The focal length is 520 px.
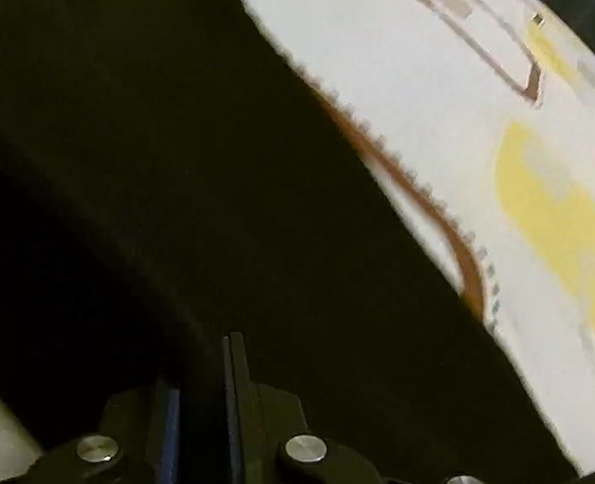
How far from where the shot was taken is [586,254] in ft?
1.279

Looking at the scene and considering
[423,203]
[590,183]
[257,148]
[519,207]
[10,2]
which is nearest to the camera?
[10,2]

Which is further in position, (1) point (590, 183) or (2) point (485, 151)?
(1) point (590, 183)

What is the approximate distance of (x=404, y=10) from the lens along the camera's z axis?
484 millimetres

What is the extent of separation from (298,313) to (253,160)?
0.067m

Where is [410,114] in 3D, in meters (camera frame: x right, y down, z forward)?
(0.080, -0.086, 0.342)

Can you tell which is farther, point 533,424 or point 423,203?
point 423,203

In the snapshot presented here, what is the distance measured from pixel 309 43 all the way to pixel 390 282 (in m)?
0.191

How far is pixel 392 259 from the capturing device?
22.0cm

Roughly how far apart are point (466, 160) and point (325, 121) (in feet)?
0.494

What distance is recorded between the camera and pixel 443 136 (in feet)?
1.151

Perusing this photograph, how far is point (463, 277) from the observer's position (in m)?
0.268

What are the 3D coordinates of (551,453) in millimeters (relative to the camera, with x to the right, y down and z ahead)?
(125, 100, 209)

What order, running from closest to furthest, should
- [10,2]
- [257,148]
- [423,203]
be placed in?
[10,2] < [257,148] < [423,203]

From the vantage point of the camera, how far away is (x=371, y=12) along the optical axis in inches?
16.72

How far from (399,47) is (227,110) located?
255 mm

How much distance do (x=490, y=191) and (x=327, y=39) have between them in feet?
0.513

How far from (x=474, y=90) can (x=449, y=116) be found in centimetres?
9.9

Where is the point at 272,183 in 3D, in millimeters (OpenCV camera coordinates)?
(-10, -23, 205)

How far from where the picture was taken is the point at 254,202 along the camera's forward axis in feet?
0.642

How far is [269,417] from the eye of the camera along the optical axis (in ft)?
0.295

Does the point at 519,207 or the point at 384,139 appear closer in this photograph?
the point at 384,139

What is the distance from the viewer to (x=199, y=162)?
0.190 m
